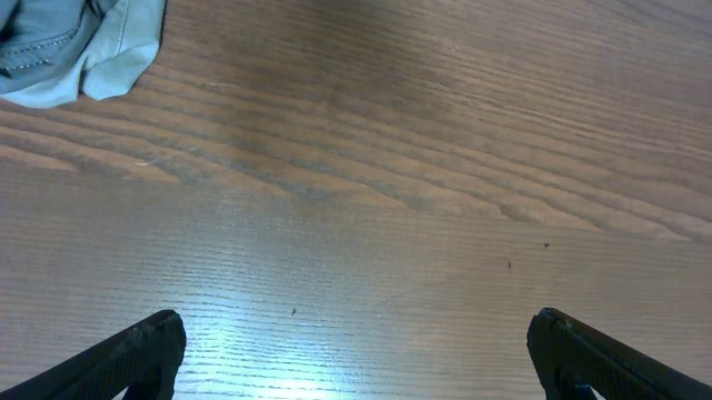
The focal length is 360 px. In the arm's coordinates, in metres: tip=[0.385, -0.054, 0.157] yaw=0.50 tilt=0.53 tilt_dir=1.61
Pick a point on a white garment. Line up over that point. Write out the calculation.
White garment: at (119, 51)
Where the gripper would land: (298, 249)
Offset right in the image ≈ -0.111 m
Offset up in the image ≈ 0.124 m
Image right, in the arm's axes = (cos(yaw), sin(yaw)) = (cos(0.50), sin(0.50)) = (0.878, 0.479)
Image up, in the arm's axes = (-sin(yaw), cos(yaw)) = (-0.479, 0.878)
Move = offset right × image right + offset up × image up = -0.111 × (0.878, 0.479) + 0.124 × (-0.479, 0.878) = (-0.157, 0.056) m
Target = tip + move = (0.385, -0.054) + (-0.157, 0.056) = (0.228, 0.002) m
Distance to move = √((-0.157)² + 0.056²) = 0.167 m
Lined up already (within 0.02 m)? 0.167 ≥ 0.02, so no
